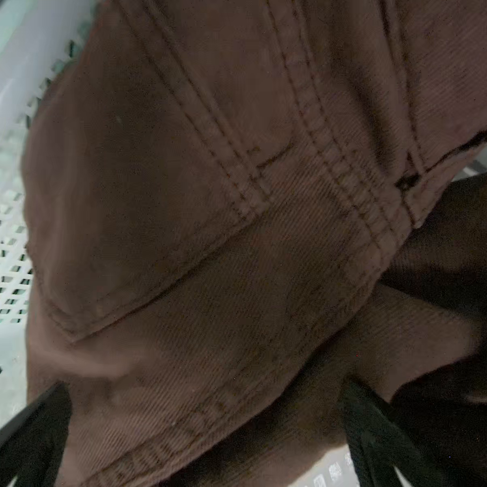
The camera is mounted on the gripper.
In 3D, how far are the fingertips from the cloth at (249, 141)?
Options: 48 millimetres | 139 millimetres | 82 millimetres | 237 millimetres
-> 82 millimetres
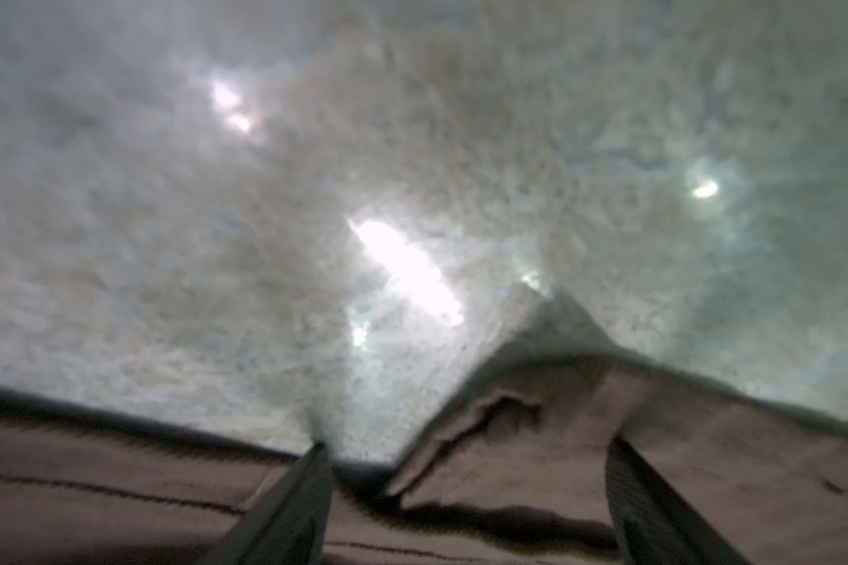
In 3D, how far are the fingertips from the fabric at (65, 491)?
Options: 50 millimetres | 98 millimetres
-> 98 millimetres
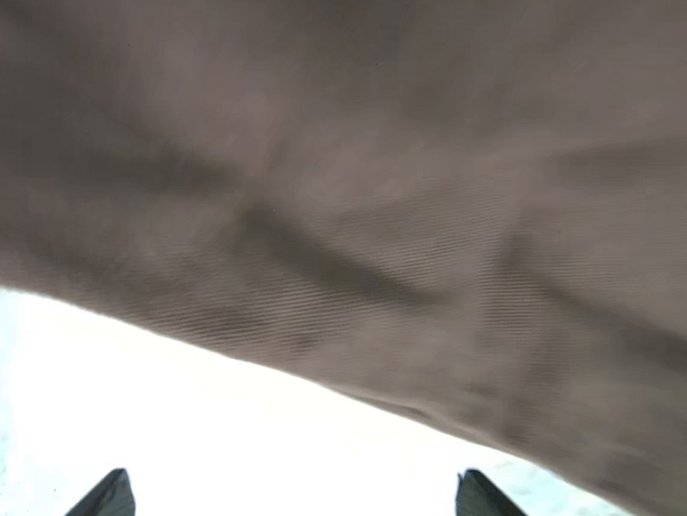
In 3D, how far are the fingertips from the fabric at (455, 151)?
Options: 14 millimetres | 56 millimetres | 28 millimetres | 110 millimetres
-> 110 millimetres
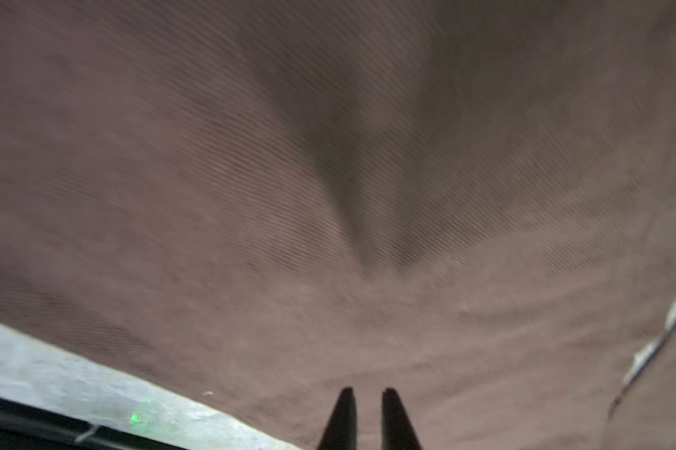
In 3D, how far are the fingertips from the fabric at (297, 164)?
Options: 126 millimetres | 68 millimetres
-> 68 millimetres
